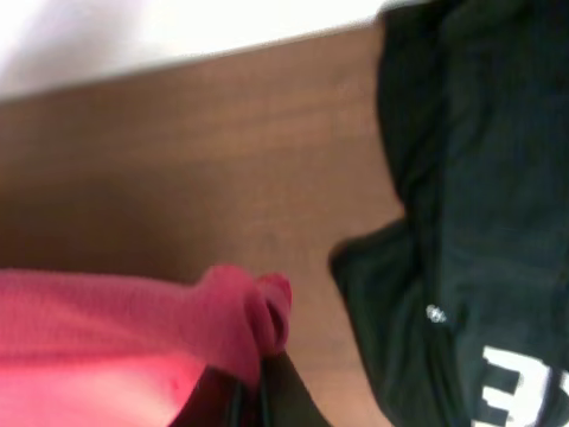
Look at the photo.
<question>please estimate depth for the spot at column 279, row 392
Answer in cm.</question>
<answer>6.4 cm</answer>
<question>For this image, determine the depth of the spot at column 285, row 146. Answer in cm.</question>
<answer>48.0 cm</answer>
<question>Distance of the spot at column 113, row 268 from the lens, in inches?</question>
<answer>18.8 in</answer>
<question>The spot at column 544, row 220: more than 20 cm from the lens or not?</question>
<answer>yes</answer>
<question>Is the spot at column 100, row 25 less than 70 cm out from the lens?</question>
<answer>yes</answer>
